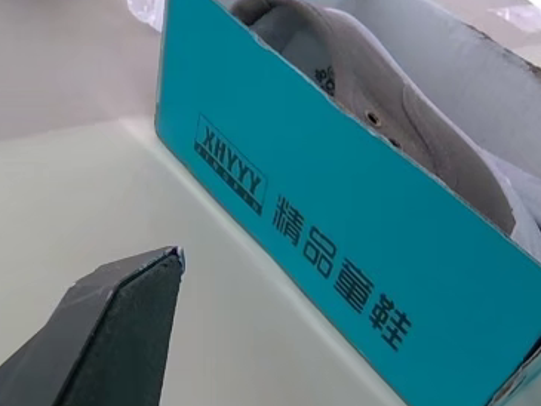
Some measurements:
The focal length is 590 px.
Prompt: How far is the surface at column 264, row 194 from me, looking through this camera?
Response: 260 millimetres

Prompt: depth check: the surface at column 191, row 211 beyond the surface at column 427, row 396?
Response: yes

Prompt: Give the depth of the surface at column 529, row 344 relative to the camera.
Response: 172 millimetres

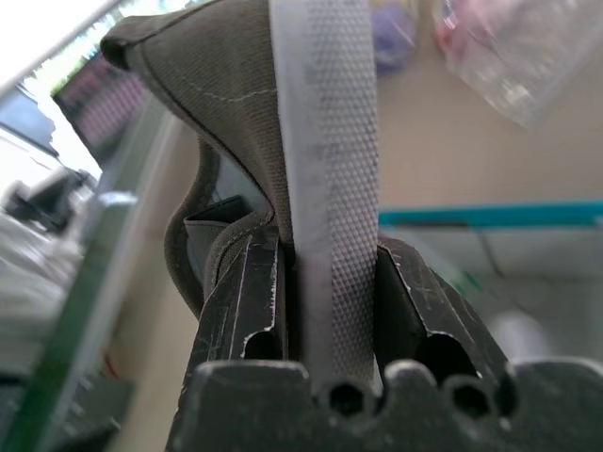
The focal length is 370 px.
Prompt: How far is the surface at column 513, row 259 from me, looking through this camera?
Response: 218 millimetres

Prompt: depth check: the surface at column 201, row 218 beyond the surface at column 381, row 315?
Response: yes

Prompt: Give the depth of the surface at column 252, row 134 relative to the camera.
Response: 82 millimetres

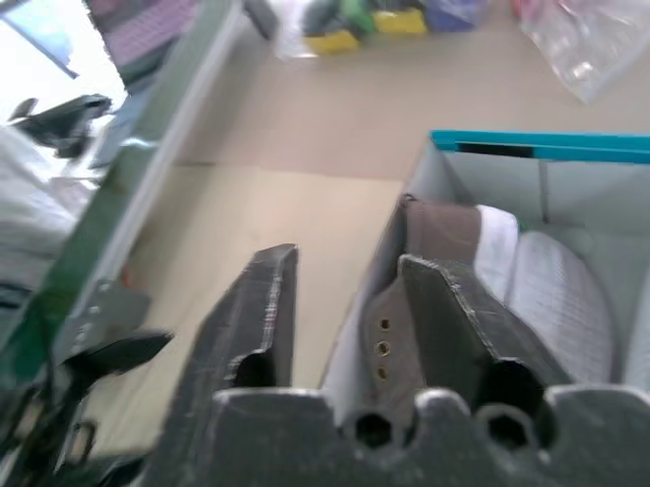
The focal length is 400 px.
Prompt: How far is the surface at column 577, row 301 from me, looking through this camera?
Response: 201 millimetres

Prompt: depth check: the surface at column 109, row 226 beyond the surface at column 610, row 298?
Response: yes

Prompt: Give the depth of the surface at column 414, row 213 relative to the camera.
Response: 218 millimetres

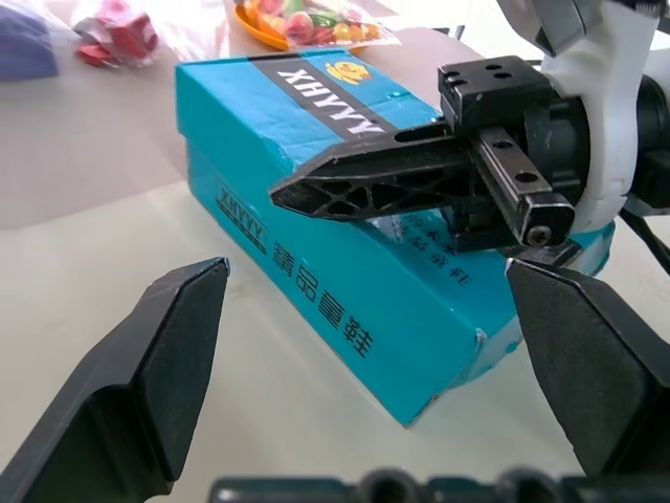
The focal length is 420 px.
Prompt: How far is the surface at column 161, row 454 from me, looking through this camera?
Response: 66 millimetres

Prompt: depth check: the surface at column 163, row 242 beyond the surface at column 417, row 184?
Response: yes

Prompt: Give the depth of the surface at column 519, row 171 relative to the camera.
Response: 120 millimetres

